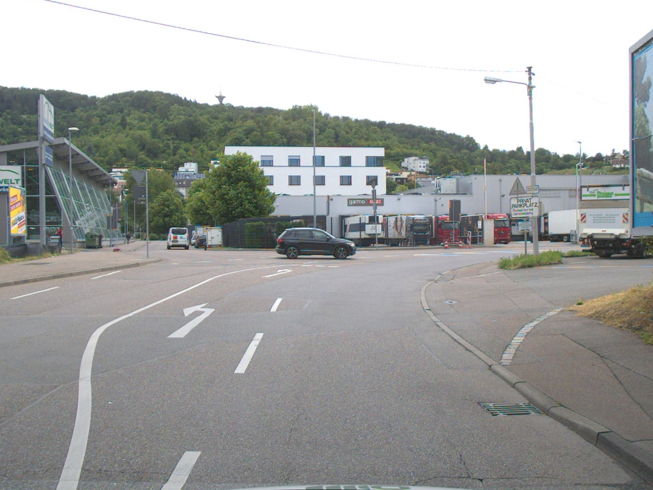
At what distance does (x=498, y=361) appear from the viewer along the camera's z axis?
26.6ft

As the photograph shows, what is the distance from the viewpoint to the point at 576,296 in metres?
15.6

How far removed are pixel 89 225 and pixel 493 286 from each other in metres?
61.3

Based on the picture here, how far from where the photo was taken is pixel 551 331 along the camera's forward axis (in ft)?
33.2

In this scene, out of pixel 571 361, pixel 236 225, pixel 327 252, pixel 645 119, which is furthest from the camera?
pixel 236 225

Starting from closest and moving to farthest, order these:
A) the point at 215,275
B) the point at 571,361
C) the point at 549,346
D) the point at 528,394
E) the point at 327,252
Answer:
1. the point at 528,394
2. the point at 571,361
3. the point at 549,346
4. the point at 215,275
5. the point at 327,252

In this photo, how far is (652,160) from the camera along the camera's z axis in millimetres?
9728

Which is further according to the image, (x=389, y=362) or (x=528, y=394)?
(x=389, y=362)

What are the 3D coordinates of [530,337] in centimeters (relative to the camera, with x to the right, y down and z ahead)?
(297, 129, 963)

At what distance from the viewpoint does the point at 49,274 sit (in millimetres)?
21607

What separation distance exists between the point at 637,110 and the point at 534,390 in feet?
18.5

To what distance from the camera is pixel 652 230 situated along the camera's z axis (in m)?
9.65

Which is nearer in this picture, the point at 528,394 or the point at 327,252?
the point at 528,394

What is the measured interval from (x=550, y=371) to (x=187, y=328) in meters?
5.81

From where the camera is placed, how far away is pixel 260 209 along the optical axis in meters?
62.4

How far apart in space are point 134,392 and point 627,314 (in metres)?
7.60

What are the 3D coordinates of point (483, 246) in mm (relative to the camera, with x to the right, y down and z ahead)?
(13057, 80, 54761)

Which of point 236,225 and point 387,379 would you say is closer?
point 387,379

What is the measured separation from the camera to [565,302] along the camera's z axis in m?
14.5

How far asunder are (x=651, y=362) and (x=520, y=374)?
1.46 meters

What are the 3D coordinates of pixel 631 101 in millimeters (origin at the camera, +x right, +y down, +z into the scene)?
(4803, -2161, 10386)

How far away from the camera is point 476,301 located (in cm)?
1524

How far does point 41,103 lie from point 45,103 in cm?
114
